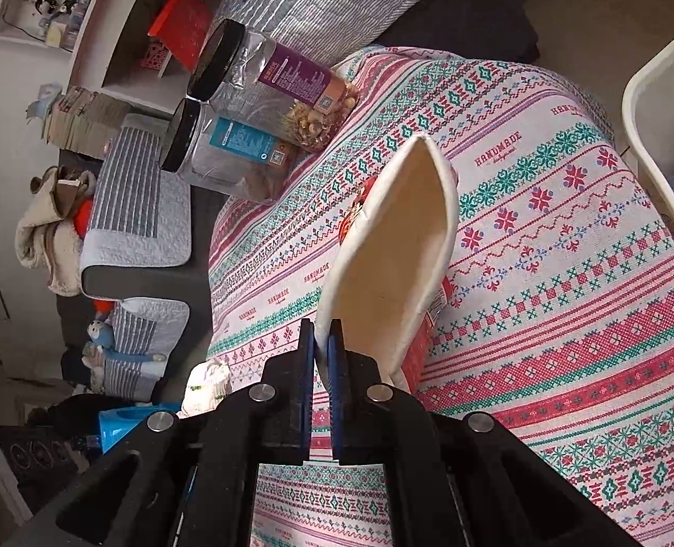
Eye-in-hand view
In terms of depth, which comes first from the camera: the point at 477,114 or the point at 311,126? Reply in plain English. Between the point at 311,126 and the point at 477,114, the nearer to the camera turns out to be the point at 477,114.
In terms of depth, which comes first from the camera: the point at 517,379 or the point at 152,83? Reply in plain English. Between the point at 152,83 and the point at 517,379, the nearer to the camera turns out to be the point at 517,379.
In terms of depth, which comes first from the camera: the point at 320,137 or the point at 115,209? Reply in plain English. Between the point at 115,209 and the point at 320,137, the nearer to the camera turns out to be the point at 320,137.
